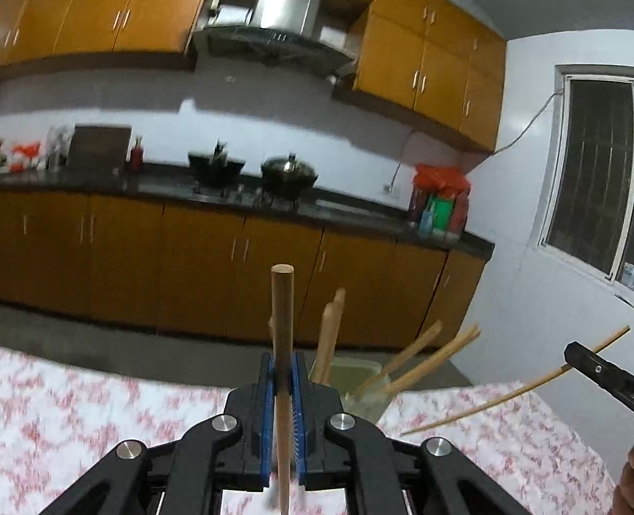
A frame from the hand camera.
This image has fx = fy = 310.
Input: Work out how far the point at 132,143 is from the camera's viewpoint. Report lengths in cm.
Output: approx. 158.6 cm
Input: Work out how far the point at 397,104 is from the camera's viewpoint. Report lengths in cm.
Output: approx. 163.0 cm
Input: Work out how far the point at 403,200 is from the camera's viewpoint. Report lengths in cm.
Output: approx. 220.7 cm
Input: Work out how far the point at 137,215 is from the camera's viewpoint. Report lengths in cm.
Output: approx. 123.1 cm
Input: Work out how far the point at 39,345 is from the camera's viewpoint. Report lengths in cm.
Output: approx. 101.9 cm
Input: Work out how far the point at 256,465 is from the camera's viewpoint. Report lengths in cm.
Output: approx. 6.0 cm
